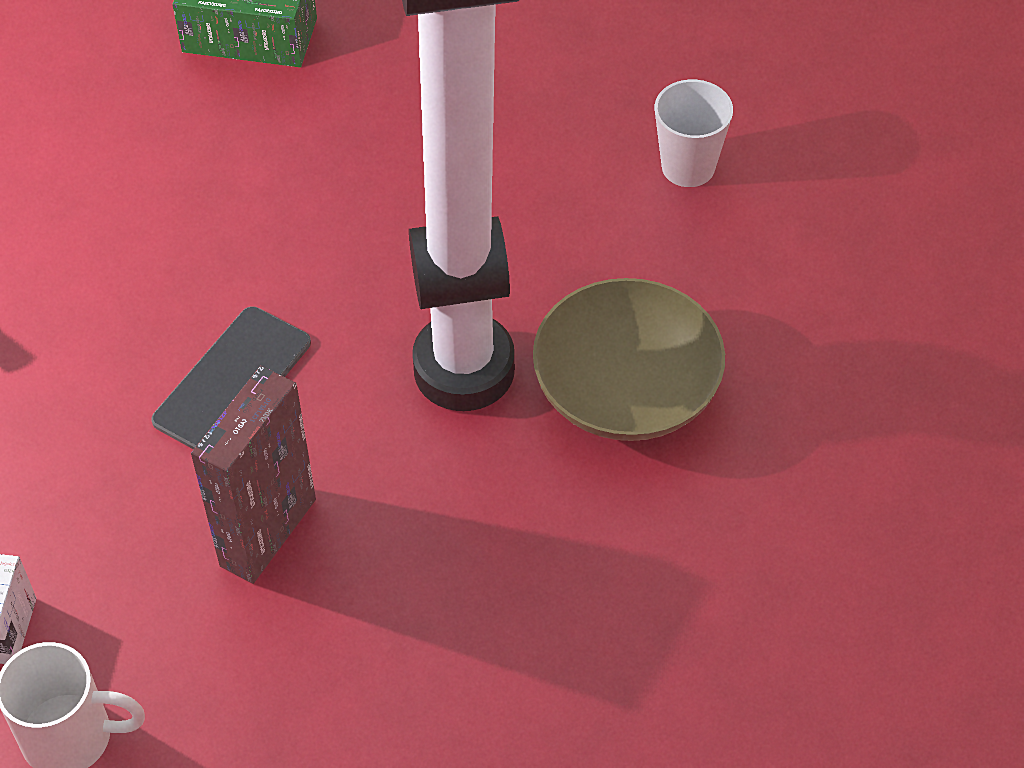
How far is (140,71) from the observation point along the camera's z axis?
6.892 feet

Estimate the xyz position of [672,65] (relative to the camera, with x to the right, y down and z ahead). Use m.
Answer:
(0.164, -0.326, 2.098)

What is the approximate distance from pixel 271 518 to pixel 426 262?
253 millimetres

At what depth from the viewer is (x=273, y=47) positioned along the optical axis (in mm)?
2083

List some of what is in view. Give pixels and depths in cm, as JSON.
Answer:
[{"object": "mug", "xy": [50, 696], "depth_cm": 169.0}, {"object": "bowl", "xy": [628, 358], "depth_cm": 188.4}]

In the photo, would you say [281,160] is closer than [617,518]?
No

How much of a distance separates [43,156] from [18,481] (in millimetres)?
381

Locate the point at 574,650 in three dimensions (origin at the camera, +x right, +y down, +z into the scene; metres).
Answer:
(0.052, 0.223, 1.718)

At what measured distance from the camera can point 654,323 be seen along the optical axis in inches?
74.45

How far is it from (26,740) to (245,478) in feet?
0.873

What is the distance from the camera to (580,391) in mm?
1863

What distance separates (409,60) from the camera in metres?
2.106

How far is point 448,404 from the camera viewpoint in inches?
72.73

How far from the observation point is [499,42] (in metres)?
2.119

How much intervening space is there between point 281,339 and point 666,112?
0.434 metres

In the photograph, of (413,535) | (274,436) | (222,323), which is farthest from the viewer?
(222,323)

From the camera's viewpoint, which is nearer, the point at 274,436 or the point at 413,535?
the point at 274,436

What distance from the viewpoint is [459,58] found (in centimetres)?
142.8
